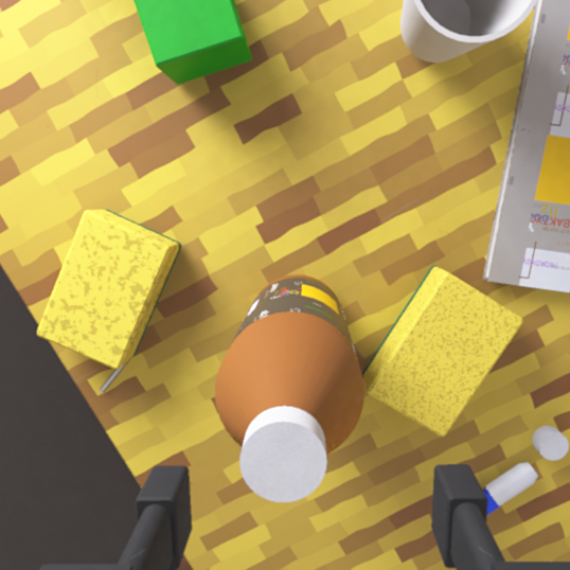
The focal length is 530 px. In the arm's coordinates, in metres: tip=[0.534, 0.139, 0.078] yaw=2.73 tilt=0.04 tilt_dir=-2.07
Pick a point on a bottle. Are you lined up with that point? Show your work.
Bottle: at (290, 384)
Spot straight below the gripper: (310, 388)
Gap right in the image: about -0.007 m
Gap up in the image: about 0.002 m
Image right, in the arm's axes = (cos(yaw), sin(yaw)) = (cos(2.73), sin(2.73)) = (-0.916, 0.400)
Image up, in the arm's axes = (-sin(yaw), cos(yaw)) = (-0.400, -0.916)
Move = gap right * image right + gap up * image up = -0.007 * (-0.916, 0.400) + 0.002 * (-0.400, -0.916) = (0.006, -0.005) m
New position = tip + move = (0.534, 0.139) + (0.006, -0.005) = (0.540, 0.134) m
Length of the move = sqrt(0.006^2 + (-0.005)^2) = 0.008 m
Lined up (within 0.02 m)? 0.008 < 0.02, so yes
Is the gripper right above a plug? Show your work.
Plug: at (509, 485)
Spot straight below the gripper: (310, 388)
Gap right in the image: about 0.150 m
Gap up in the image: about -0.139 m
Image right, in the arm's axes = (cos(yaw), sin(yaw)) = (cos(2.73), sin(2.73)) = (-0.916, 0.400)
Image up, in the arm's axes = (-sin(yaw), cos(yaw)) = (-0.400, -0.916)
Move = gap right * image right + gap up * image up = 0.150 * (-0.916, 0.400) + (-0.139) * (-0.400, -0.916) = (-0.082, 0.187) m
New position = tip + move = (0.534, 0.139) + (-0.082, 0.187) = (0.452, 0.326) m
Length of the move = sqrt((-0.082)^2 + 0.187^2) = 0.204 m
Lined up (within 0.02 m)? 0.204 >= 0.02, so no
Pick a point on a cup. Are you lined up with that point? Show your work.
Cup: at (460, 21)
Spot straight below the gripper: (310, 388)
Gap right in the image: about 0.101 m
Gap up in the image: about 0.191 m
Image right, in the arm's axes = (cos(yaw), sin(yaw)) = (cos(2.73), sin(2.73)) = (-0.916, 0.400)
Image up, in the arm's axes = (-sin(yaw), cos(yaw)) = (-0.400, -0.916)
Move = gap right * image right + gap up * image up = 0.101 * (-0.916, 0.400) + 0.191 * (-0.400, -0.916) = (-0.169, -0.135) m
New position = tip + move = (0.534, 0.139) + (-0.169, -0.135) = (0.365, 0.004) m
Length of the move = sqrt((-0.169)^2 + (-0.135)^2) = 0.216 m
Lined up (within 0.02 m)? 0.216 >= 0.02, so no
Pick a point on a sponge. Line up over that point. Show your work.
Sponge: at (440, 351)
Spot straight below the gripper: (310, 388)
Gap right in the image: about 0.087 m
Gap up in the image: about -0.026 m, ignoring height (the point only appears above the landing spot because of the viewpoint)
Image right, in the arm's axes = (cos(yaw), sin(yaw)) = (cos(2.73), sin(2.73)) = (-0.916, 0.400)
Image up, in the arm's axes = (-sin(yaw), cos(yaw)) = (-0.400, -0.916)
Move = gap right * image right + gap up * image up = 0.087 * (-0.916, 0.400) + (-0.026) * (-0.400, -0.916) = (-0.069, 0.059) m
New position = tip + move = (0.534, 0.139) + (-0.069, 0.059) = (0.465, 0.198) m
Length of the move = sqrt((-0.069)^2 + 0.059^2) = 0.091 m
Lined up before moving (within 0.02 m)? 0.091 >= 0.02, so no
